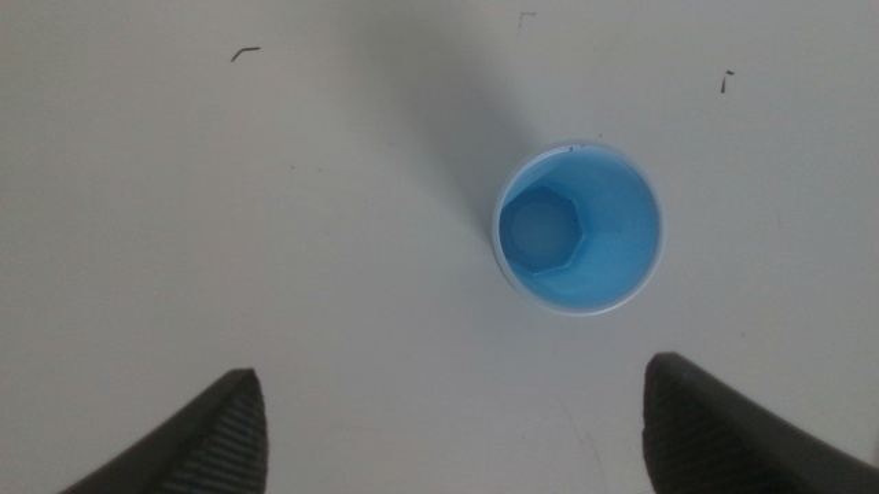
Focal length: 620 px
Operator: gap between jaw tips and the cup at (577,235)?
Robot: 8.4 in
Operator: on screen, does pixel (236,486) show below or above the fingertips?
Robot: below
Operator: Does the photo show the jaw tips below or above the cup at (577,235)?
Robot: below
